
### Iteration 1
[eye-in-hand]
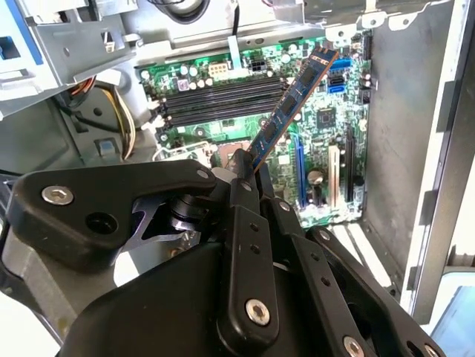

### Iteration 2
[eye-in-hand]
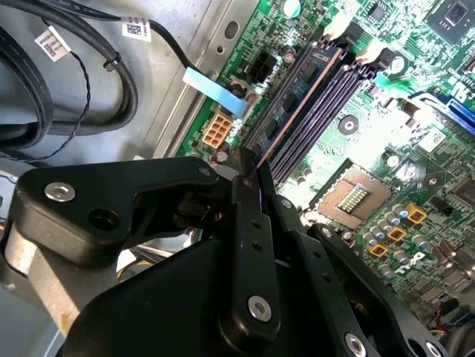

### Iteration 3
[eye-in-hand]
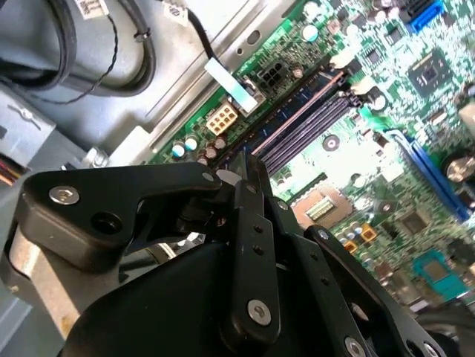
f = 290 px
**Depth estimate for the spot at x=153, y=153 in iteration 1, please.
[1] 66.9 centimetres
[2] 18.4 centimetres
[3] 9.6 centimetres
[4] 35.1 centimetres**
4

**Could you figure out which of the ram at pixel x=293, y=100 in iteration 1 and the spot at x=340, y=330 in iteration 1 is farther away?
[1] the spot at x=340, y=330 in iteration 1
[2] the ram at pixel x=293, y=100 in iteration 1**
2

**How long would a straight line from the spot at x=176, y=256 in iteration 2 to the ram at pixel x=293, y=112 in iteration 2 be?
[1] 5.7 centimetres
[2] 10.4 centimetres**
2

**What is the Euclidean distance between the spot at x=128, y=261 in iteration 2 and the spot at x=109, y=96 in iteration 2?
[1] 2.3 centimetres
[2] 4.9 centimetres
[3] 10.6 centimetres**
3

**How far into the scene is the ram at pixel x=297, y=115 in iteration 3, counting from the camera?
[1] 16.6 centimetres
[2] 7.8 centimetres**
1

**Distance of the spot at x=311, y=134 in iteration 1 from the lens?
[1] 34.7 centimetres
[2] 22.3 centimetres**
1

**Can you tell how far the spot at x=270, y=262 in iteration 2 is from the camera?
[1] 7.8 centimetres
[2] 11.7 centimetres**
1

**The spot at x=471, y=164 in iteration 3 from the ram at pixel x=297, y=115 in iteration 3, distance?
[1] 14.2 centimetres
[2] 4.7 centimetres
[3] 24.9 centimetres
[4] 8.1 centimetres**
1

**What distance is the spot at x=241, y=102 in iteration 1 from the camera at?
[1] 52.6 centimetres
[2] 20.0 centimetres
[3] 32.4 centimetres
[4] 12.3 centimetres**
3

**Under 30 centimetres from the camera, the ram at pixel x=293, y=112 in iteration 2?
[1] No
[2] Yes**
2

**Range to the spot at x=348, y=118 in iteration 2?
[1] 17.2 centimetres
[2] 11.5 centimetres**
1

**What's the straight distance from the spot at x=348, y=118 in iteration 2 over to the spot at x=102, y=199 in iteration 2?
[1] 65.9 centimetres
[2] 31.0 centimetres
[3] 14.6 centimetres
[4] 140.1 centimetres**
3

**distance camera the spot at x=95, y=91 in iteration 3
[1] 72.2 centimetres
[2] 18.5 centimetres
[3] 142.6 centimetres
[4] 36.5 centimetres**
2

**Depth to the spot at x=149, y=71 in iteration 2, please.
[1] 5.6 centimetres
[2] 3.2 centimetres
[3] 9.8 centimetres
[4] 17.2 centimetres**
4

